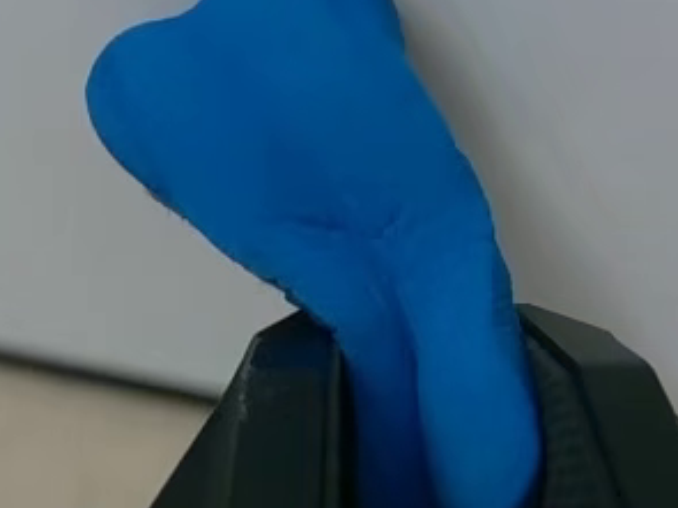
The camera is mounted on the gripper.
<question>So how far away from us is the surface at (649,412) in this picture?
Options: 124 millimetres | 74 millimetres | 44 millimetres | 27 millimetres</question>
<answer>74 millimetres</answer>
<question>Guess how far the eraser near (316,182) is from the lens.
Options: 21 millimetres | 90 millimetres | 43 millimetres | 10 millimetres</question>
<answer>90 millimetres</answer>
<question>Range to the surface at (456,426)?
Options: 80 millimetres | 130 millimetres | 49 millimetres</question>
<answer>80 millimetres</answer>
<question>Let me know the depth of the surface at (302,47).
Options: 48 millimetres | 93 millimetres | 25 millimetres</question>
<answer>93 millimetres</answer>
